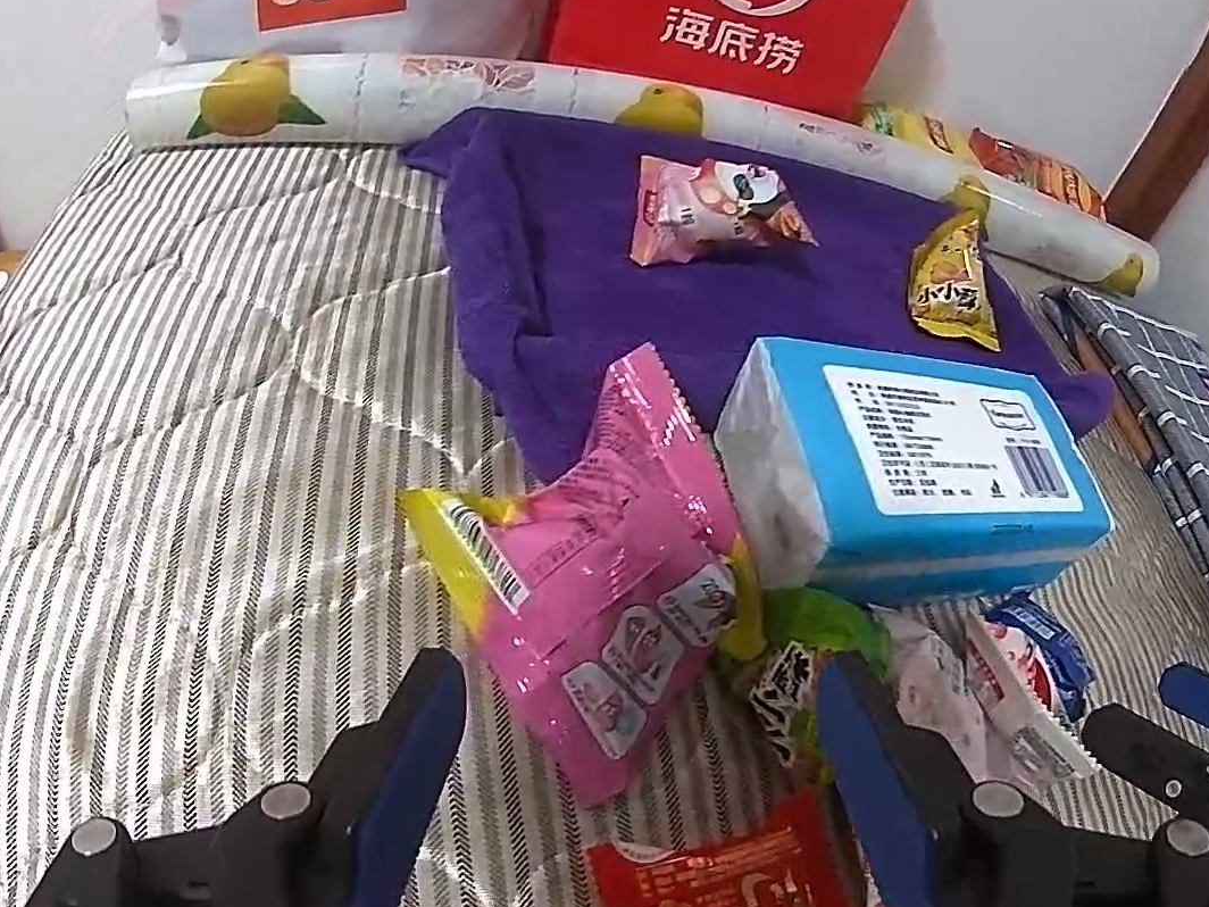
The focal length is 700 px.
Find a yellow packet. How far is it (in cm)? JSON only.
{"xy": [951, 279], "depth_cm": 37.7}
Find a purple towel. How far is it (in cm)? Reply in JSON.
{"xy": [561, 230], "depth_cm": 34.1}
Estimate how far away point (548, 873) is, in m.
0.173
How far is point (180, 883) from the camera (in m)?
0.061
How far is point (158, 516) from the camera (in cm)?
20.0
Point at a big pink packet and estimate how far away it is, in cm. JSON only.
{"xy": [605, 571], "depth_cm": 17.9}
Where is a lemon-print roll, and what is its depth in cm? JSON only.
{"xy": [539, 86], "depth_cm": 34.7}
